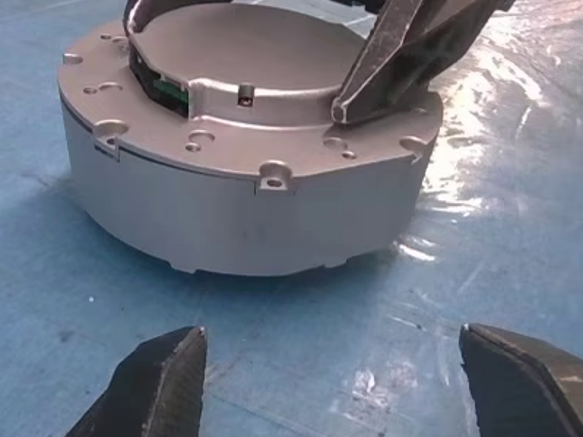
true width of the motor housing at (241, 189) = 7.9 centimeters
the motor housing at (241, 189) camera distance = 10.9 centimeters
